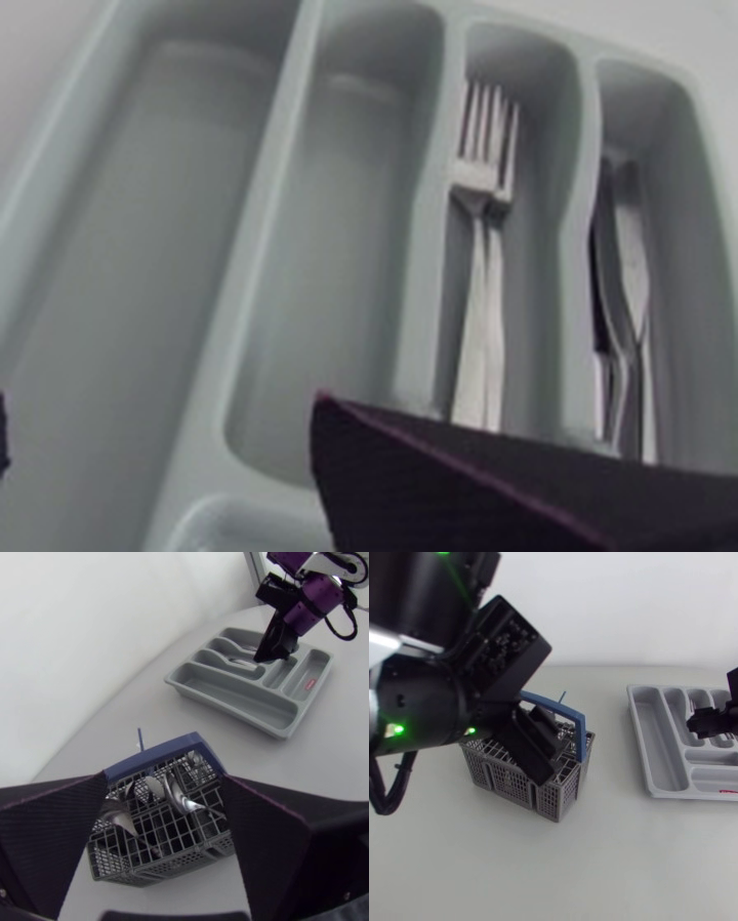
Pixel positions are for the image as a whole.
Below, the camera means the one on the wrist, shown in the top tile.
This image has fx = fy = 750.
closer to camera: the fork located at [479, 231] or the point at [202, 389]? Format: JSON
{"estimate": "point at [202, 389]"}

Could you estimate how far the point at [229, 198] is from the camera? Give it in centimetres. Format: JSON
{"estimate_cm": 30.7}

Range to the drawer organizer located at [134, 224]? Give it in centimetres. Format: JSON
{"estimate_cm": 28.9}

closer to camera: the point at [255, 63] or the point at [127, 362]? Format: JSON
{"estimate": "point at [127, 362]"}

